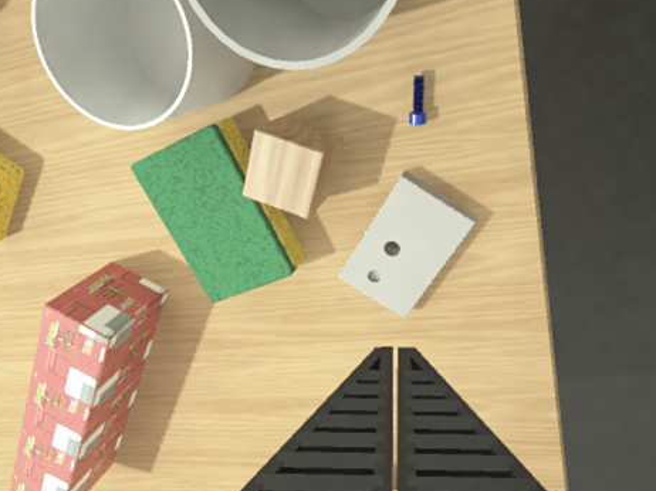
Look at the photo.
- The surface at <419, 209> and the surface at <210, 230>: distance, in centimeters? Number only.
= 12
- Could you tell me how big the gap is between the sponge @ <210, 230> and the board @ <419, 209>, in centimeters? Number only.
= 2
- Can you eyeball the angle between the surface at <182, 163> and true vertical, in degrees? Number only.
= 90
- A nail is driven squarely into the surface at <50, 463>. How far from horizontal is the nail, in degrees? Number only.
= 90
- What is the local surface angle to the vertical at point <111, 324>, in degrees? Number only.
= 0
